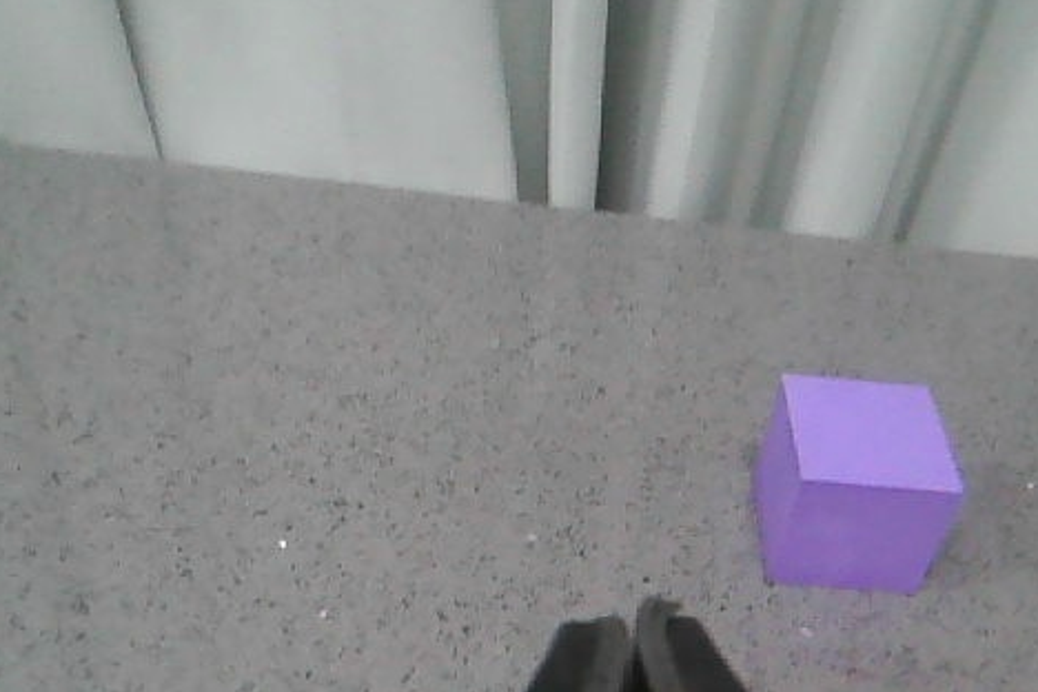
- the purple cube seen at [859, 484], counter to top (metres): 0.060
